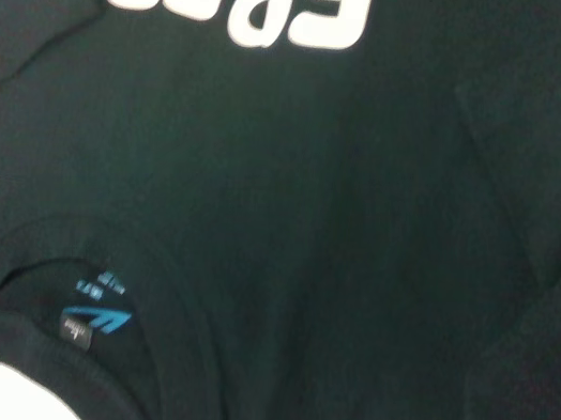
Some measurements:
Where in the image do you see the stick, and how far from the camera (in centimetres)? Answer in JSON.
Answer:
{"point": null, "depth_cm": null}
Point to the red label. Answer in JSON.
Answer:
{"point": null}
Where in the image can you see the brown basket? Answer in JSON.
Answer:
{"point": null}
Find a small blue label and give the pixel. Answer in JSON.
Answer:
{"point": [97, 322]}
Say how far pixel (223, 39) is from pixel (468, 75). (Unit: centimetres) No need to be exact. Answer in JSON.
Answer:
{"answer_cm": 12}
